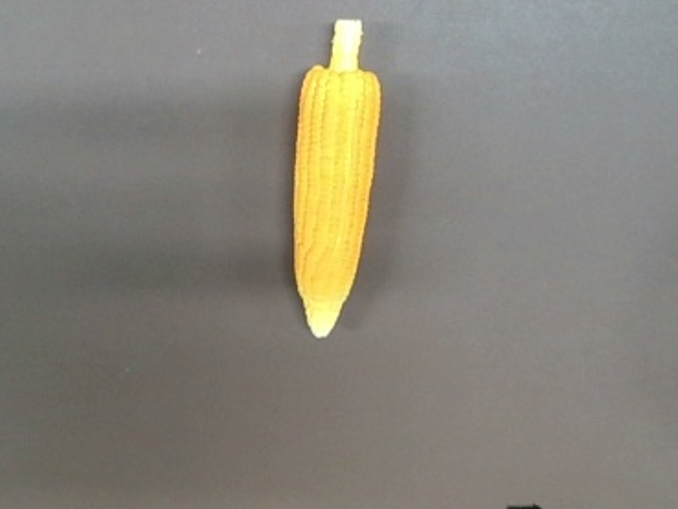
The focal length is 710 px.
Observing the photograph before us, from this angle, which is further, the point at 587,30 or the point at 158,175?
the point at 158,175

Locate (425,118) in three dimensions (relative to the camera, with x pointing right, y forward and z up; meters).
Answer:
(0.057, 0.465, 0.089)

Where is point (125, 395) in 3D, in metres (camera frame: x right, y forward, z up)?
(-0.161, 0.537, -0.107)

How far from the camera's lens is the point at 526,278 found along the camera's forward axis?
0.490 metres

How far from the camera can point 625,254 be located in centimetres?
48.0

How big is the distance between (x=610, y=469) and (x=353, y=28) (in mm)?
369

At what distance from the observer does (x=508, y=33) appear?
17.53 inches

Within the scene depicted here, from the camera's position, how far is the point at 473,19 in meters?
0.444

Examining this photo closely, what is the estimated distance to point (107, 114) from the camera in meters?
0.477

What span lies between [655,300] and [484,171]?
15.0 centimetres

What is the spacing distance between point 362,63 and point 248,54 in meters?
0.074

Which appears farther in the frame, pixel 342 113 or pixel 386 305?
pixel 386 305

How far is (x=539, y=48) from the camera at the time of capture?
1.464 ft

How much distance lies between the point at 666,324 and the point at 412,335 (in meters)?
0.177

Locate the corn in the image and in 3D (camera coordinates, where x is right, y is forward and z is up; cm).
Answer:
[337,182], at (-0.1, 44.2, 4.4)

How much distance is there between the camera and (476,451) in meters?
0.531

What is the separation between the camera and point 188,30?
0.458m

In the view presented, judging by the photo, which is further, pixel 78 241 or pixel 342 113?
pixel 78 241
